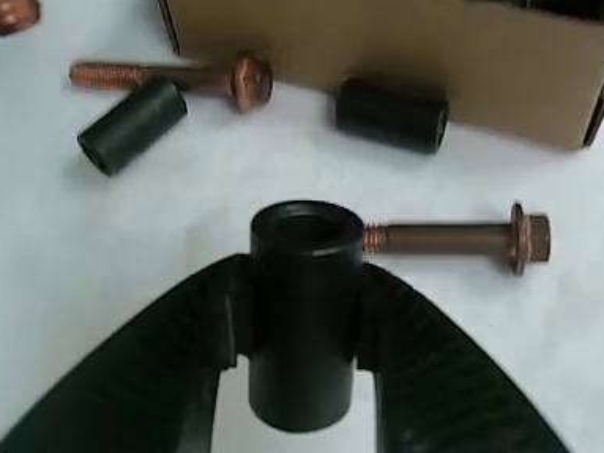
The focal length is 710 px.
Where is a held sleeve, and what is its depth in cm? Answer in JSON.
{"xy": [305, 319], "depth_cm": 12.5}
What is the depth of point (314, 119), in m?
0.249
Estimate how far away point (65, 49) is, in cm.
27.6
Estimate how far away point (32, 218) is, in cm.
23.0
